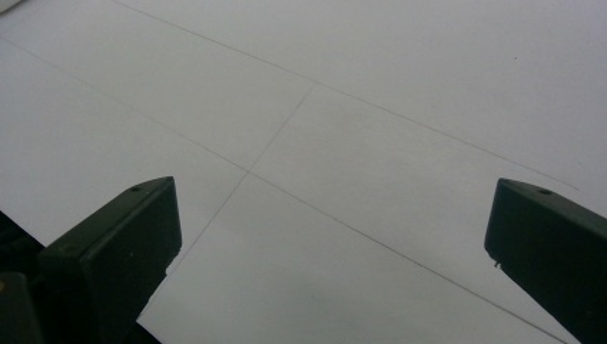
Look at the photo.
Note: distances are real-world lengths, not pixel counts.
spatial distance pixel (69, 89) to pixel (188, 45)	0.11 m
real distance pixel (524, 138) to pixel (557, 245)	0.17 m
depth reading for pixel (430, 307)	0.17 m
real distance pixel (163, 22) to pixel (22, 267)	0.23 m
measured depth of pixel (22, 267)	0.19 m
